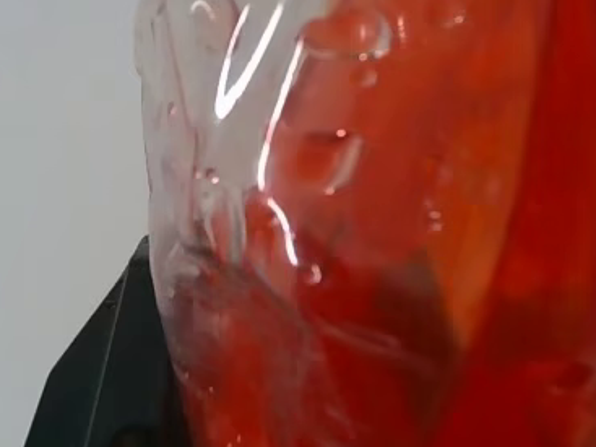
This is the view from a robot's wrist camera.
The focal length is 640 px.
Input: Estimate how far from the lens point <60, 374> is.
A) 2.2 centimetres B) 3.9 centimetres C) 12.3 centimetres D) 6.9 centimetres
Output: D
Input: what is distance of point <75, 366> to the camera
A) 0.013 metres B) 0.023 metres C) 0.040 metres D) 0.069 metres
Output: D
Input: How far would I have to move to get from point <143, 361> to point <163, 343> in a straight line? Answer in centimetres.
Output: 0.3 centimetres
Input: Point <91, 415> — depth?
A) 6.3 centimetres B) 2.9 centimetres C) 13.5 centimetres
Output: A
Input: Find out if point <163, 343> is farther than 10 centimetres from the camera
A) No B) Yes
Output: A
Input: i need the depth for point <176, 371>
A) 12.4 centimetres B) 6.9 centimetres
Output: B
